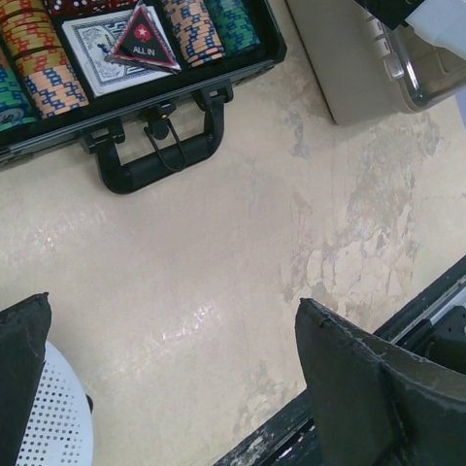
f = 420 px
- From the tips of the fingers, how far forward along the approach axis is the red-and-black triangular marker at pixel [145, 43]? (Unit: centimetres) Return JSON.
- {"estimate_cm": 29}
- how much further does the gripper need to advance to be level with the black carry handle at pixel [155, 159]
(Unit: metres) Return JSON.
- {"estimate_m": 0.22}
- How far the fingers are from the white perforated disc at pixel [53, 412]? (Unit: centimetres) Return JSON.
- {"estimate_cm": 18}
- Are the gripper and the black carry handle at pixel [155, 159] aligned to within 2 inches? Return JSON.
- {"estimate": false}
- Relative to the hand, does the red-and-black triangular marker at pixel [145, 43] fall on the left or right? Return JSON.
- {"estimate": "left"}
